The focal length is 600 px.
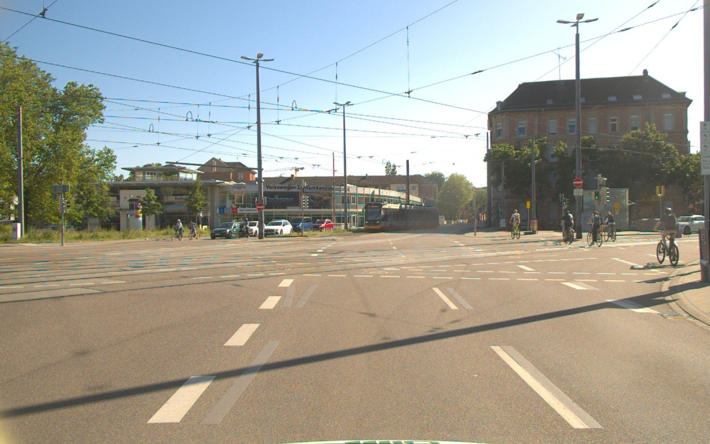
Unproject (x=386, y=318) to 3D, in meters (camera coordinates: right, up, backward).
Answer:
(0.41, -1.55, -9.68)

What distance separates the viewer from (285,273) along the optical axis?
16.4 meters

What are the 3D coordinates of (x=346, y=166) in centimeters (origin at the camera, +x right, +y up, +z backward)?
(-169, 570, -6912)

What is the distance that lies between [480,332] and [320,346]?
2452mm

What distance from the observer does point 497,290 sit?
43.4ft

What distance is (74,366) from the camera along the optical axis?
21.4ft

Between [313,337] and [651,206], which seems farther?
[651,206]

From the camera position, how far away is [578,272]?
17415 millimetres

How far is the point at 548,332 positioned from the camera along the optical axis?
8.63 metres

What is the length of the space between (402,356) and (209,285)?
7.70 m

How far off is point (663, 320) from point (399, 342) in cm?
484

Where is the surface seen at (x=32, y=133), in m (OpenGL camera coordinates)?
(-31.73, 7.80, -57.71)

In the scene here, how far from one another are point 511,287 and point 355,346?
7.19m

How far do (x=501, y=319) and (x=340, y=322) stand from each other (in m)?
2.66

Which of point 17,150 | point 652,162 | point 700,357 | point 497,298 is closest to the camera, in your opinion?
point 700,357

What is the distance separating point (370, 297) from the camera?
1194 centimetres

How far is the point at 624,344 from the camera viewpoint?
7802 millimetres

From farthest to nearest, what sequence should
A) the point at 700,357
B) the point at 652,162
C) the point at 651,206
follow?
the point at 651,206, the point at 652,162, the point at 700,357

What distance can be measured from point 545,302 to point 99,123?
70.1m

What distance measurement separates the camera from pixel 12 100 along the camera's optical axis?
56011mm

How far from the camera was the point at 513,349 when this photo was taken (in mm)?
7396

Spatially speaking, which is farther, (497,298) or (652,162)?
(652,162)
